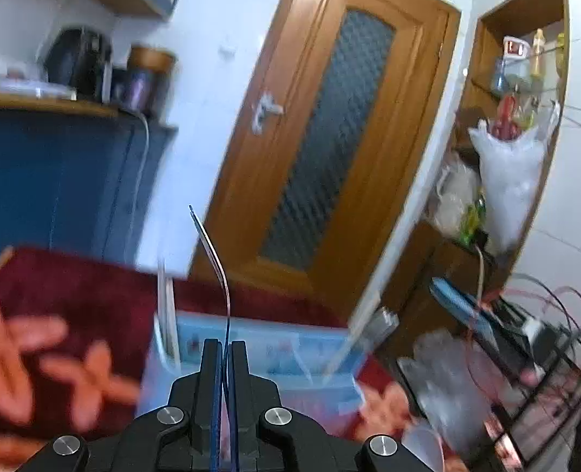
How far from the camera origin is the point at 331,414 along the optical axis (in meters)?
0.246

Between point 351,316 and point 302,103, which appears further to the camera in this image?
point 351,316

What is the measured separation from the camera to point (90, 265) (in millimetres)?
408

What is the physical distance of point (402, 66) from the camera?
1.367 meters

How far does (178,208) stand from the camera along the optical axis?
1.543 meters

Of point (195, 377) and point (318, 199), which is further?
point (318, 199)

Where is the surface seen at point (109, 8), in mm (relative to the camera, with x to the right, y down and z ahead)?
(-803, -1144, 1176)

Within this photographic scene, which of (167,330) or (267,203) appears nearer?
(167,330)

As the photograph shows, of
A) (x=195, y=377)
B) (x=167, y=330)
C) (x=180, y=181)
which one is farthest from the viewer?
(x=180, y=181)

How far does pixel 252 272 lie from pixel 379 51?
1210 millimetres

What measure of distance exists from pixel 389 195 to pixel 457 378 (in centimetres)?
111.0

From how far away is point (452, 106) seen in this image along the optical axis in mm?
1390

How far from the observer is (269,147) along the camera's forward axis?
1407 millimetres

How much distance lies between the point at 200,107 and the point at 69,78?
67.1 centimetres

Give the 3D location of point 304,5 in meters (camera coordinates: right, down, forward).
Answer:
(0.115, -1.033, 1.245)

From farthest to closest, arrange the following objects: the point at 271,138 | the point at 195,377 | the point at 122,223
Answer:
the point at 271,138, the point at 122,223, the point at 195,377

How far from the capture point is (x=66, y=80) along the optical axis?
0.833 metres

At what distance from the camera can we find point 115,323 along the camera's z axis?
12.88 inches

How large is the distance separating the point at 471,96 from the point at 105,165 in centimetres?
152.6

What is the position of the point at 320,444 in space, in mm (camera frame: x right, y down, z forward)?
(9, 47, 66)

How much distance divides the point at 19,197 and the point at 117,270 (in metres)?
0.427

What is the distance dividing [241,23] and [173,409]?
1.645 m

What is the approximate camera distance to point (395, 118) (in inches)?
56.38
